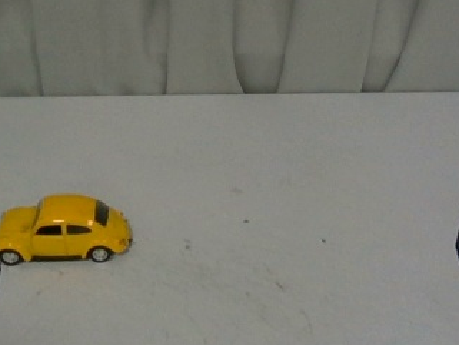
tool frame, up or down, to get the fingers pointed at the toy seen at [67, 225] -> down
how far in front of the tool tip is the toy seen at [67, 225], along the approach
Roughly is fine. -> 22 centimeters
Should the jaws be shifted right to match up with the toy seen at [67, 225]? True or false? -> false
